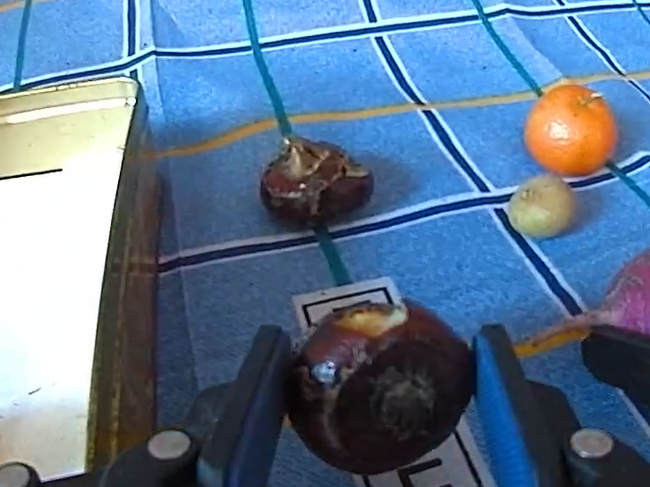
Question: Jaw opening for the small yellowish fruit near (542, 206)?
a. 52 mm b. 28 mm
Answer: b

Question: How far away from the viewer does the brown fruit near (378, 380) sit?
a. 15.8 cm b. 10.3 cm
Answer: b

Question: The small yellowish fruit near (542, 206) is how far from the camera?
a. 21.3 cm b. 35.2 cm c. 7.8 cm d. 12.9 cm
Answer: a

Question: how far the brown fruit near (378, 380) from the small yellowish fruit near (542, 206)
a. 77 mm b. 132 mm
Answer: b

